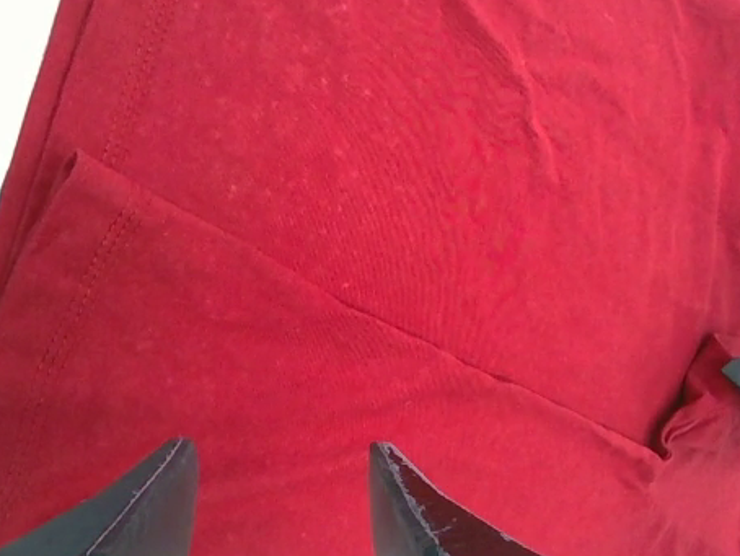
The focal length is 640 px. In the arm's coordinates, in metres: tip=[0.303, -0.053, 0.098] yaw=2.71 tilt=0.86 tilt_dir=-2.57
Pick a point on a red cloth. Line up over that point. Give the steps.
Red cloth: at (470, 211)
Where the gripper would land: (156, 385)
Error right in the picture ≈ 0.146 m
Error up in the picture ≈ 0.065 m
Picture right, in the arm's axes = (cos(yaw), sin(yaw)) = (cos(2.71), sin(2.71)) = (-0.908, 0.418)
Picture up, in the arm's axes = (-sin(yaw), cos(yaw)) = (-0.418, -0.908)
Move = error right × picture right + error up × picture up = 0.146 × (-0.908, 0.418) + 0.065 × (-0.418, -0.908) = (-0.160, 0.002) m
Goal = tip + move = (0.303, -0.053) + (-0.160, 0.002) = (0.143, -0.051) m
Distance to move = √((-0.160)² + 0.002²) = 0.160 m
Lined up already (within 0.02 m)? 0.160 ≥ 0.02, so no
